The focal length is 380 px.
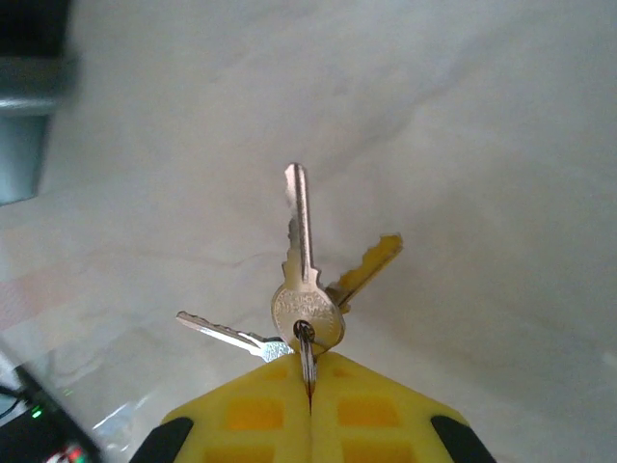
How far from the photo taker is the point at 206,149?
117mm

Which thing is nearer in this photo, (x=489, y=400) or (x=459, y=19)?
(x=459, y=19)

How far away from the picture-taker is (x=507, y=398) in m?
0.09

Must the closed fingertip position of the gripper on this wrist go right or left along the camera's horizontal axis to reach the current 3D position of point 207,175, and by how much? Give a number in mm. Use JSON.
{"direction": "left", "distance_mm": 32}

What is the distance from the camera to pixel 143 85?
125 millimetres

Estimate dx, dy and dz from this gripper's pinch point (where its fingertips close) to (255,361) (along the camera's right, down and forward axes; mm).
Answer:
(-20, 13, 50)

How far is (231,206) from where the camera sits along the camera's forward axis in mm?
119

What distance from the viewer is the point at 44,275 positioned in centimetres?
27.7

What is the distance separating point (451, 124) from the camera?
7.2 centimetres

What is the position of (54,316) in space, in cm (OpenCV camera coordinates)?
(-20.0, 6.7, 30.1)

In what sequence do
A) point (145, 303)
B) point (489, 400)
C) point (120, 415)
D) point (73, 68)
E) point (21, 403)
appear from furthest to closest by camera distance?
1. point (21, 403)
2. point (120, 415)
3. point (145, 303)
4. point (73, 68)
5. point (489, 400)

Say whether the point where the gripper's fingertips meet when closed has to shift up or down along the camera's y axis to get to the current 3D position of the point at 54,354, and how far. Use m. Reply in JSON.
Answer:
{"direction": "down", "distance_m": 0.078}

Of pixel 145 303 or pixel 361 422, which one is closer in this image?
pixel 361 422

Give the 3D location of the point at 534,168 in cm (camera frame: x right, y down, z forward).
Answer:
(4.0, -1.1, 6.6)

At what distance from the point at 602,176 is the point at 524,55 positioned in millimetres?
23

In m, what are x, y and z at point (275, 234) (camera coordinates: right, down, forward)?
(-0.008, 0.001, 0.112)

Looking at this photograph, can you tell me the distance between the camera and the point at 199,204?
0.13 m

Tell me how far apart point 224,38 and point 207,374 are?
0.14 m

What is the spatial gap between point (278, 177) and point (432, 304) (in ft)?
0.17

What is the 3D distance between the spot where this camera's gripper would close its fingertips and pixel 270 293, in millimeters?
36

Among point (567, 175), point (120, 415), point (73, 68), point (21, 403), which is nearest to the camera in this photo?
point (567, 175)

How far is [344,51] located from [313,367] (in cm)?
6.8

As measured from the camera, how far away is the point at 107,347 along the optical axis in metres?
0.24

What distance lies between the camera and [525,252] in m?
0.07

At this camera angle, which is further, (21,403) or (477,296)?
(21,403)

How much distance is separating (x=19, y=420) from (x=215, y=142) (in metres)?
0.48

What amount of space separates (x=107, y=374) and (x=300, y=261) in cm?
25.1
